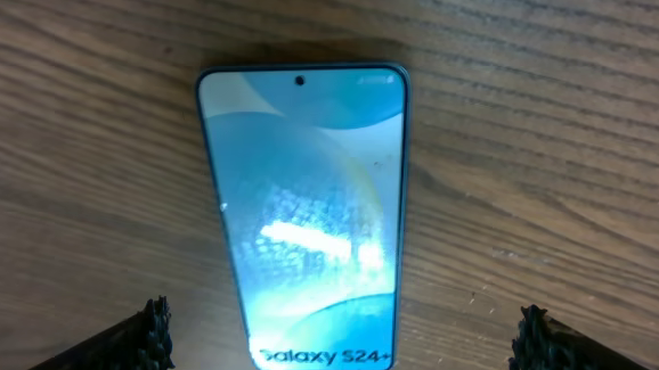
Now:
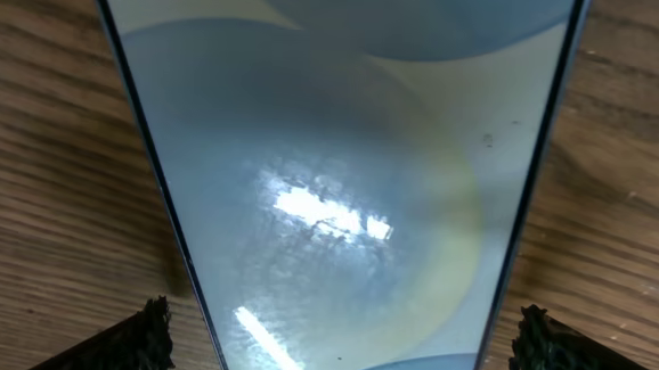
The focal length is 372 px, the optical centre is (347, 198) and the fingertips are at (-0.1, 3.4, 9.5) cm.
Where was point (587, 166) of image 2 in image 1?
[439, 179]
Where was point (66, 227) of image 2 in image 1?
[157, 215]
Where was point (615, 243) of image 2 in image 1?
[466, 223]
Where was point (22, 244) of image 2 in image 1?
[130, 226]
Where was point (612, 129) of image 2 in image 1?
[447, 159]
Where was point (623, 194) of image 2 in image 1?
[462, 194]
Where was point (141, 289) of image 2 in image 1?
[194, 255]
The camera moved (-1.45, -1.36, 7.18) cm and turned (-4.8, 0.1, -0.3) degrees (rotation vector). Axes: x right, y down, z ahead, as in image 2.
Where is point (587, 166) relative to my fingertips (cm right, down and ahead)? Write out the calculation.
In image 1: (439, 179)
Lens distortion: small
Without the rotation = (439, 179) rotated by (4.8, -0.1, 0.3) degrees = (439, 148)
Shift in x = 439 − 587 = -148 px
Pixels from centre = 439 − 347 = 92 px
Depth = (focal length × move right − pixels from centre × move ahead) / shift = (372 × (-1.45) − 92 × 7.18) / (-148) = (-539.4 − 660.56) / (-148) = -1199.96 / (-148) = 8.1 cm
Right of the camera = (x − centre x) × depth / focal length = (587 − 347) × 8.1 / 372 = 5.2 cm
Down from the camera = (y − centre y) × depth / focal length = (166 − 198) × 8.1 / 372 = -0.7 cm
From the fingertips = (right, down, depth) − fingertips = (5.2, -0.7, 8.1) − (-0.1, 3.4, 9.5) = (5.3, -4.1, -1.4) cm
Between the fingers? no
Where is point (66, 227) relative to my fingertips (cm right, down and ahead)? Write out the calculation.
In image 1: (157, 215)
Lens distortion: small
Without the rotation = (157, 215) rotated by (4.8, -0.1, 0.3) degrees = (156, 183)
Shift in x = 156 − 66 = 90 px
Pixels from centre = 156 − 347 = -191 px
Depth = (focal length × move right − pixels from centre × move ahead) / shift = (372 × (-1.45) − (-191) × 7.18) / 90 = (-539.4 − (-1371.38)) / 90 = 831.98 / 90 = 9.2 cm
Right of the camera = (x − centre x) × depth / focal length = (66 − 347) × 9.2 / 372 = -6.9 cm
Down from the camera = (y − centre y) × depth / focal length = (227 − 198) × 9.2 / 372 = 0.7 cm
From the fingertips = (right, down, depth) − fingertips = (-6.9, 0.7, 9.2) − (-0.1, 3.4, 9.5) = (-6.8, -2.7, -0.3) cm
Between the fingers? no
